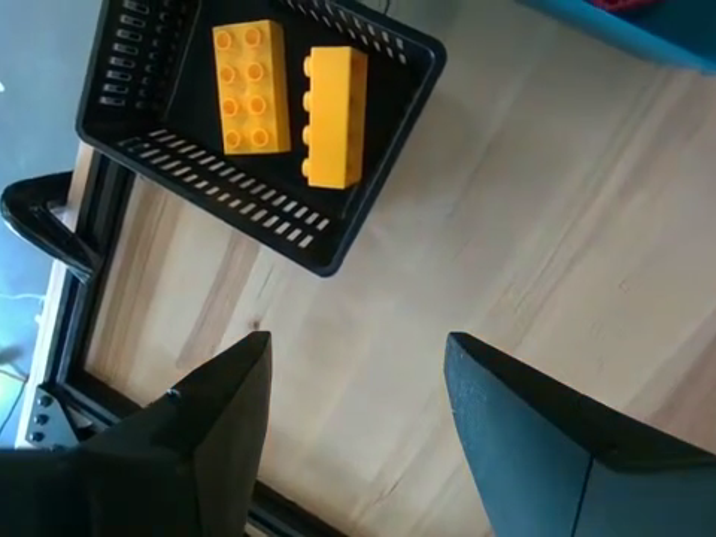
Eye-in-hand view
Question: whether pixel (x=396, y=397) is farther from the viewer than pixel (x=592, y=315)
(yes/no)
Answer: Yes.

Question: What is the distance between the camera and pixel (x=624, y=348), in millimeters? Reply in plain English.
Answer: Depth: 263 mm.

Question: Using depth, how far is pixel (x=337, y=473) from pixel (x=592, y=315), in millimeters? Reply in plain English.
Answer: Around 192 mm.

